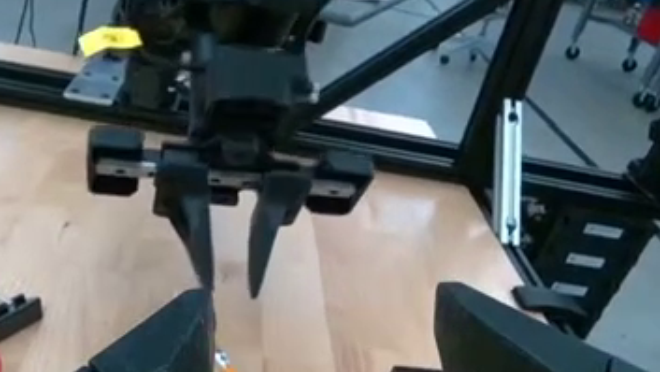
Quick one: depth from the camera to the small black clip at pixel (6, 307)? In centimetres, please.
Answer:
Estimated at 34.2 cm.
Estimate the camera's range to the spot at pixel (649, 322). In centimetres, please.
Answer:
218.5 cm from the camera.
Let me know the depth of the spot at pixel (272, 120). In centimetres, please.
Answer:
The depth is 38.2 cm.
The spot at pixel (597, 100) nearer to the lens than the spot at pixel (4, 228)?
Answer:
Nope
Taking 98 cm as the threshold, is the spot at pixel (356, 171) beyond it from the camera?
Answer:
Nope
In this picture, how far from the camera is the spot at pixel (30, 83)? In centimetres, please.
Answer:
60.7 cm.
